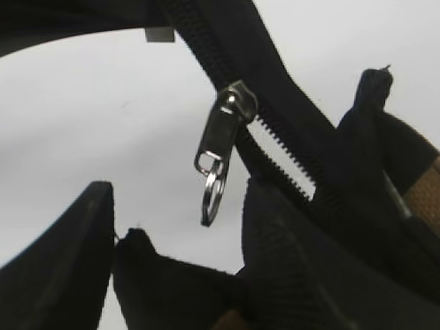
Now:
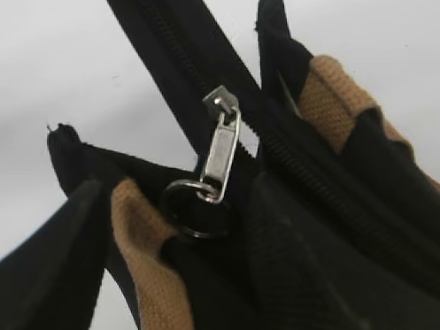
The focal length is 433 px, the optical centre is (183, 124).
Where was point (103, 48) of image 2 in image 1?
[111, 71]
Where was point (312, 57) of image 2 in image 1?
out of view
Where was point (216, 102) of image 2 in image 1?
moved
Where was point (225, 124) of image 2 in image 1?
moved
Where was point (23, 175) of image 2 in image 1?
[22, 207]
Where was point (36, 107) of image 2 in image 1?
[37, 131]
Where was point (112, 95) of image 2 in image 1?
[122, 124]
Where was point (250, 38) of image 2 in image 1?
hidden
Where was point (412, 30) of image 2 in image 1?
[437, 77]
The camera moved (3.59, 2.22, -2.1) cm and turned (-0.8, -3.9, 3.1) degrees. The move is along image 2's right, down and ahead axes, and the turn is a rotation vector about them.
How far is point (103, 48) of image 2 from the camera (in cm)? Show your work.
Same point in image 1: (111, 71)
Lens distortion: small
Without the rotation = (111, 71) rotated by (0.8, 3.9, -3.1) degrees = (138, 69)
Disparity in x = 138 - 103 = 35 px
Pixels from centre = 138 - 183 = -45 px
Depth = (focal length · move right - pixels from centre · move ahead) / disparity = (433 · 3.59 - (-45) · (-2.1)) / 35 = (1554.47 - 94.5) / 35 = 1459.97 / 35 = 41.7 cm
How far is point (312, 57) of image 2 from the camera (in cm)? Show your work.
Same point in image 1: out of view, so can't triangulate
Depth by eye ≈ 13.1 cm
